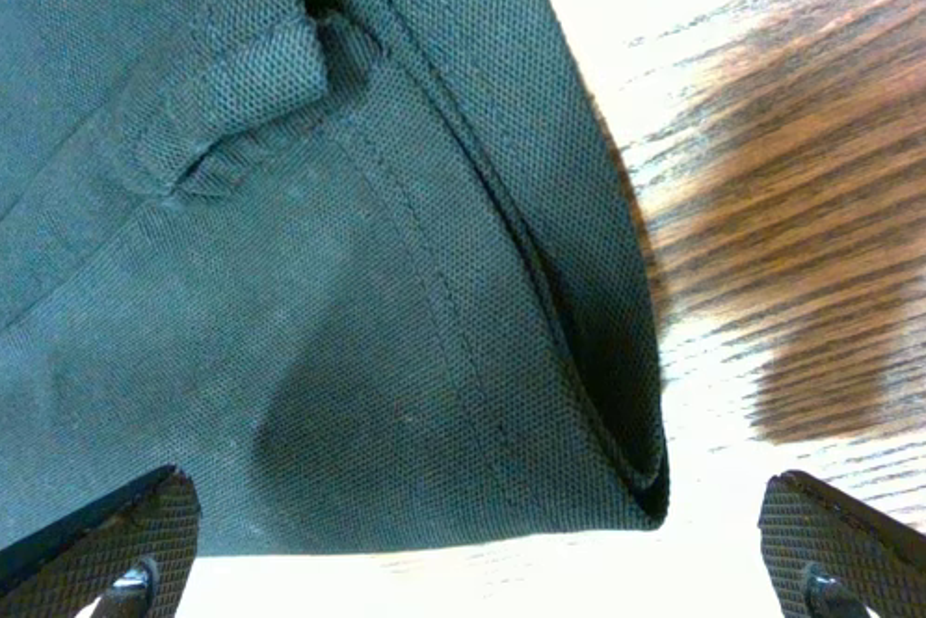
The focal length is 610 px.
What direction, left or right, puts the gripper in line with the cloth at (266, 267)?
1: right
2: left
2
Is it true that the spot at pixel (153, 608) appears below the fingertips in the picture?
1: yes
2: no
1
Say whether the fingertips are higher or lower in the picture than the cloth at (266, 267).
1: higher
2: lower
2
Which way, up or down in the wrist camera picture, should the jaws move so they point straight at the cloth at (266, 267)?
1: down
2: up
2
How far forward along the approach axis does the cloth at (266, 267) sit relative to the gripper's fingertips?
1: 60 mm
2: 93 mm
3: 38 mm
3
